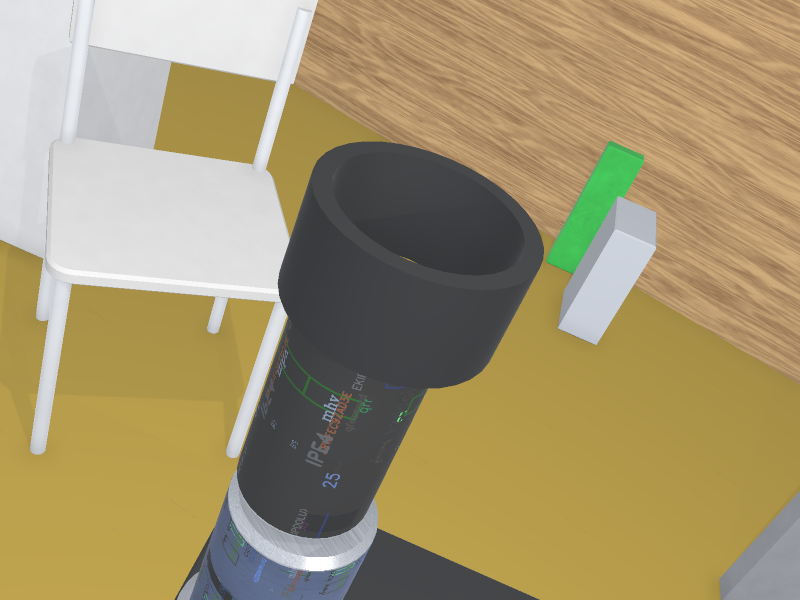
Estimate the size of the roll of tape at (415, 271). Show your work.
Real size ~ 8.6 cm
Edges: (298, 216), (512, 317)
Size in pixels = sqrt((512 - 298)**2 + (317 - 216)**2) = 237 px
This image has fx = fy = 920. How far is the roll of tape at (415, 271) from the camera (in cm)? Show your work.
Distance from the camera = focal length * real size / size in pixels = 920 * 8.6 / 237 = 33.4 cm
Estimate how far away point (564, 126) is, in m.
2.920
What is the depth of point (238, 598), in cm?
43.3
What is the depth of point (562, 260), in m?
2.936
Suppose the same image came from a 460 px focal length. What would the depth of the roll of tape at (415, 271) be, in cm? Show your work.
Distance from the camera = focal length * real size / size in pixels = 460 * 8.6 / 237 = 16.7 cm
